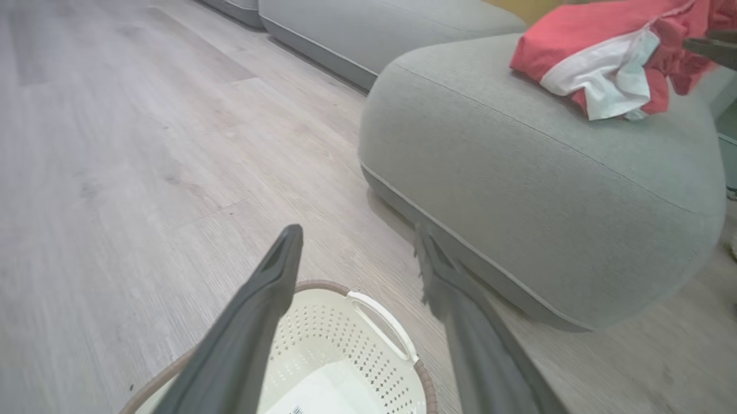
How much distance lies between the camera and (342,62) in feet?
3.941

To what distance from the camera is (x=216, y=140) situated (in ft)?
2.780

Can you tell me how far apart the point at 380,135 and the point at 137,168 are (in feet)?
2.087

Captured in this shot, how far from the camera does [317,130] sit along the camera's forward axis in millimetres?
968

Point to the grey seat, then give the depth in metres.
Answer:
[518, 189], 0.426 metres

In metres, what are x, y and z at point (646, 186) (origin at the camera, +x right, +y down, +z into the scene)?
(0.354, -0.016, 0.340)

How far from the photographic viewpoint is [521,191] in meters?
0.424

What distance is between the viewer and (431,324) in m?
0.538

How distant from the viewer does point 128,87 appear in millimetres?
998

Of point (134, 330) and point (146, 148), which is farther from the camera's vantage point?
point (146, 148)

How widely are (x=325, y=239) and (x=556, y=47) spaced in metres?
0.545

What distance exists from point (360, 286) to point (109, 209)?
0.582m

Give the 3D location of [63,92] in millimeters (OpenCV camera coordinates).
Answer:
(-1038, -368, 916)

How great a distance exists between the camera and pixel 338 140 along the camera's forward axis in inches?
37.18

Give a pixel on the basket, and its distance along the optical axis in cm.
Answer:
(345,345), 45.1 cm

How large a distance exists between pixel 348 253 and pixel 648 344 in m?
0.676

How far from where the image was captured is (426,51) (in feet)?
1.841

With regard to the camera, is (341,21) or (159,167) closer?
(159,167)

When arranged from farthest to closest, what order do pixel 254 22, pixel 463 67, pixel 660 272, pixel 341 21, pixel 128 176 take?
pixel 254 22
pixel 341 21
pixel 128 176
pixel 463 67
pixel 660 272
